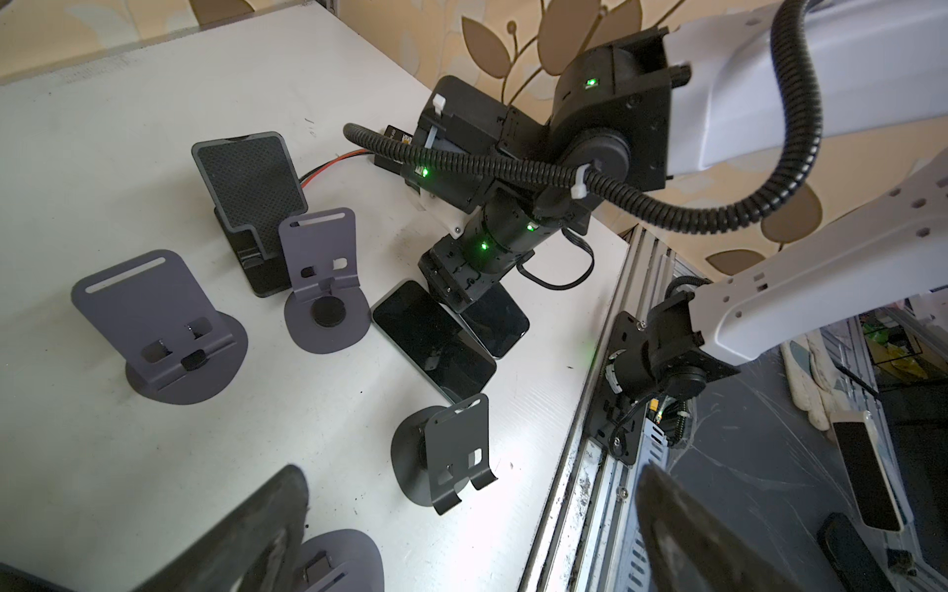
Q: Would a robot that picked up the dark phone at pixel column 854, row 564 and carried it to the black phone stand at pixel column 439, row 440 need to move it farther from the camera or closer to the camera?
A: Closer.
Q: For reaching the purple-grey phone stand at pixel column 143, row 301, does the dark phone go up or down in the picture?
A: Up.
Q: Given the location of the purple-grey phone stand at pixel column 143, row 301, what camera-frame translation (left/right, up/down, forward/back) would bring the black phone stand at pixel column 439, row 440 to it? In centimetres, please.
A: Left 19.6 centimeters; up 10.0 centimeters; back 3.0 centimeters.
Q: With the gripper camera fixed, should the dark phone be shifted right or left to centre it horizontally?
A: Left.
